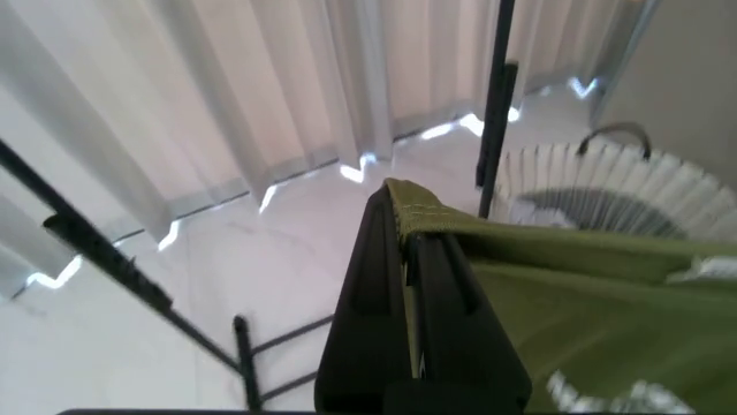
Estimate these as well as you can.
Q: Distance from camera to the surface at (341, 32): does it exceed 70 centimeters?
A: Yep
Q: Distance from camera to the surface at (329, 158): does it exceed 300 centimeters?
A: Nope
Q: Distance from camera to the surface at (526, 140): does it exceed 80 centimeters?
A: Yep
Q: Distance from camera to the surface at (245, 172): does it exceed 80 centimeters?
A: Yep
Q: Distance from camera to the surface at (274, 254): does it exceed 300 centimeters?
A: Nope
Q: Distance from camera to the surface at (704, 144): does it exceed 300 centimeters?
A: Nope
